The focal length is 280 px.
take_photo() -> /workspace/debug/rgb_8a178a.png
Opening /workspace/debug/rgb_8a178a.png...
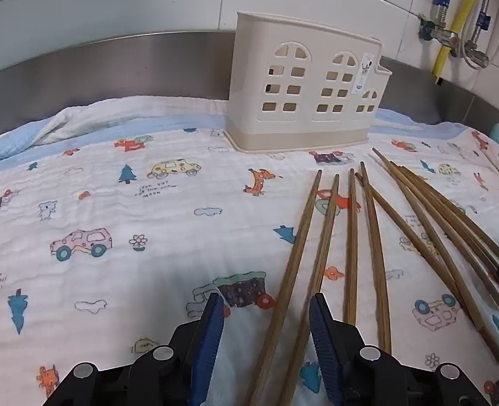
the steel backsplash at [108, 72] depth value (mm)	288
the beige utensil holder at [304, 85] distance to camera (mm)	252
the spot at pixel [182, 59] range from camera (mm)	312
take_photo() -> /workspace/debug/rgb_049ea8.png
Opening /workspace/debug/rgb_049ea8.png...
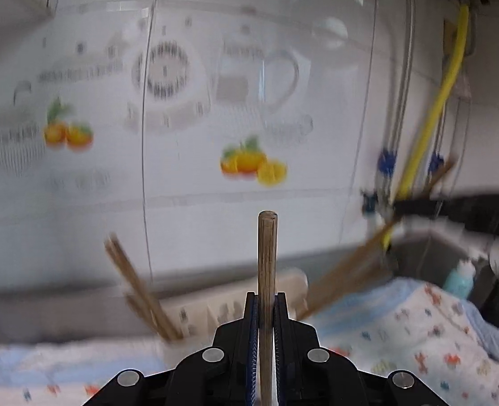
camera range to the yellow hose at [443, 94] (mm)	356
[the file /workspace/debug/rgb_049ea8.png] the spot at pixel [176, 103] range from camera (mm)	305
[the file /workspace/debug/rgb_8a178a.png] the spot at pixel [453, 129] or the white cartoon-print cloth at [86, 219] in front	white cartoon-print cloth at [86, 219]
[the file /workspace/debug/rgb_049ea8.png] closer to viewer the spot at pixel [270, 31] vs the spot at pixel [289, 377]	spot at pixel [289, 377]
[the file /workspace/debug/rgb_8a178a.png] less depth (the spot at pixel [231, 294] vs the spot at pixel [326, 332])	spot at pixel [326, 332]
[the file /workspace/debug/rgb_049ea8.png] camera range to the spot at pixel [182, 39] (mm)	277
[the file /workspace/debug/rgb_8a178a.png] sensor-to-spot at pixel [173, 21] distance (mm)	296
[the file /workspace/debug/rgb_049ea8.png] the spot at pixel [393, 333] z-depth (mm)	417
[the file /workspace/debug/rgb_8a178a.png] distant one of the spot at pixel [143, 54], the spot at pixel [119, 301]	spot at pixel [143, 54]
